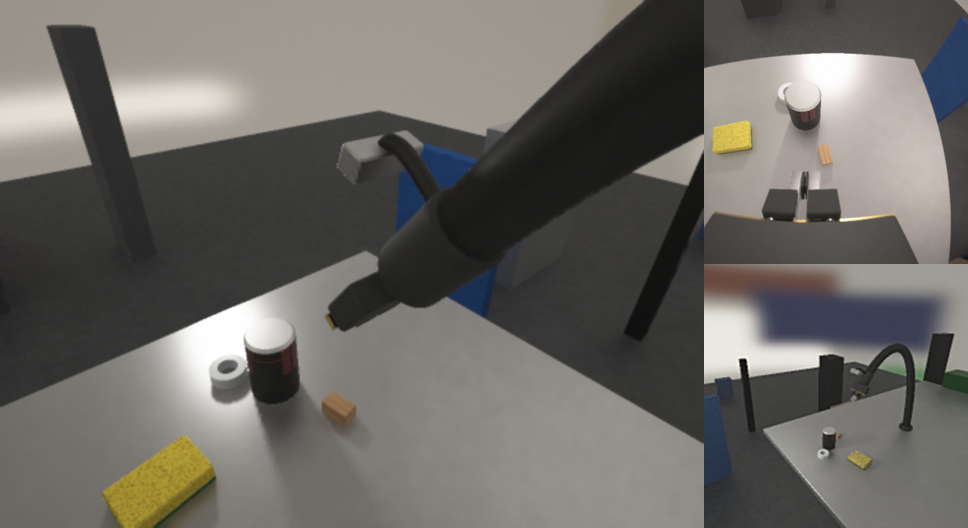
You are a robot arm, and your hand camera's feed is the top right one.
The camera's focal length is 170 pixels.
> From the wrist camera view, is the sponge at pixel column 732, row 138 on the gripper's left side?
yes
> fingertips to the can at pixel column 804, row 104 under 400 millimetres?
yes
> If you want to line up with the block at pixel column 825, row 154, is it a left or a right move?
right
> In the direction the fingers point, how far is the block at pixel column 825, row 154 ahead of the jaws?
21.1 centimetres
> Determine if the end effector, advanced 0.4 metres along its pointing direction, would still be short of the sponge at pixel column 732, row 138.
no
